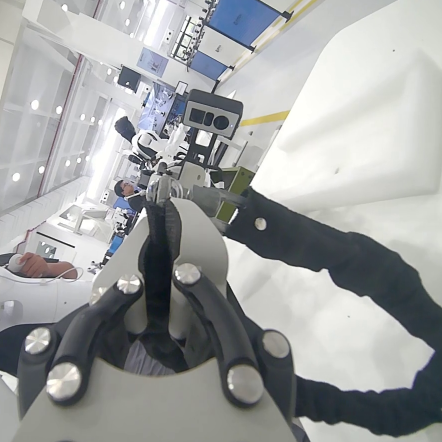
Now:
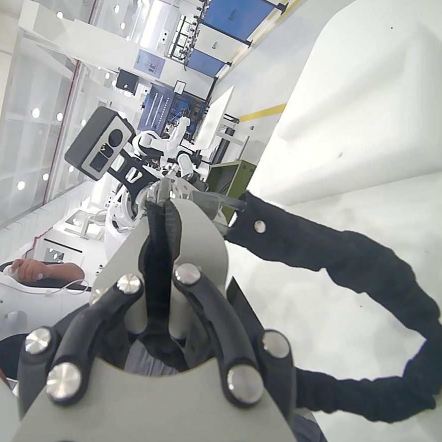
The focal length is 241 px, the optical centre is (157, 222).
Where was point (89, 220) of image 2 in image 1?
[83, 216]
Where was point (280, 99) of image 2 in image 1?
[280, 107]
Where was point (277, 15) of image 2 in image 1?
[282, 22]
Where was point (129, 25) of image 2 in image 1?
[133, 22]
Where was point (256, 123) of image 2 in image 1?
[255, 129]
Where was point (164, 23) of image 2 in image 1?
[169, 22]
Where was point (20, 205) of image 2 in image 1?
[14, 197]
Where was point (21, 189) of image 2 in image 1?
[16, 180]
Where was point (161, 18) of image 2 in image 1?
[166, 17]
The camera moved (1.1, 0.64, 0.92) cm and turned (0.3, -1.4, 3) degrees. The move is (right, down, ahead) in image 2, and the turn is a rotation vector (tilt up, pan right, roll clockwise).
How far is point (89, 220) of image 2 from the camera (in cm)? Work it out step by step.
Same point in image 1: (83, 216)
Lens distortion: small
Without the rotation = (83, 216) rotated by (-0.3, 1.4, -3) degrees = (89, 221)
Disparity in y = 221 − 220 = 1 px, too small to triangulate
Estimated depth ≈ 596.3 cm
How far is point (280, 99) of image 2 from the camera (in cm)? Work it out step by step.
Same point in image 1: (280, 107)
Lens distortion: small
Without the rotation = (280, 107) rotated by (-0.3, 1.4, -3) degrees = (281, 101)
Disparity in y = 101 − 99 = 2 px, too small to triangulate
Estimated depth ≈ 249.3 cm
